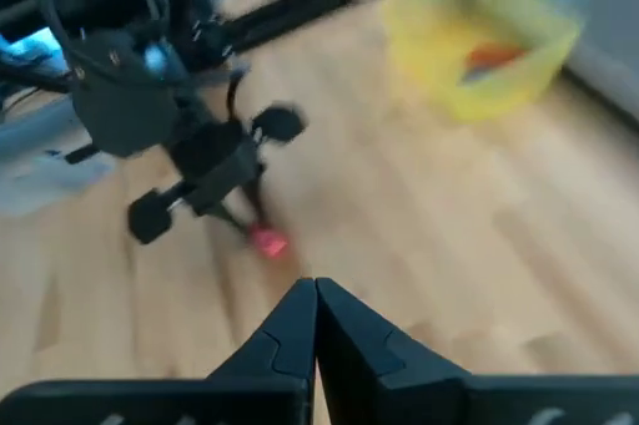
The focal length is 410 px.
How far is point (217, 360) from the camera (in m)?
0.370
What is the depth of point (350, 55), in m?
0.548
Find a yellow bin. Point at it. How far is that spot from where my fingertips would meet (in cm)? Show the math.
Where the fingertips would meet: at (319, 293), depth: about 10.9 cm
Yellow bin: at (437, 29), depth: about 51.9 cm
Forward = object depth - fingertip depth = 51.9 - 10.9 = 41.0 cm
Right of the fingertips: about 19.2 cm
Down from the fingertips: about -27.1 cm
Straight-line distance = sqrt(forward^2 + right^2 + down^2) = sqrt(41.0^2 + 19.2^2 + (-27.1)^2) = 52.8 cm
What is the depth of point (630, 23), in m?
0.437
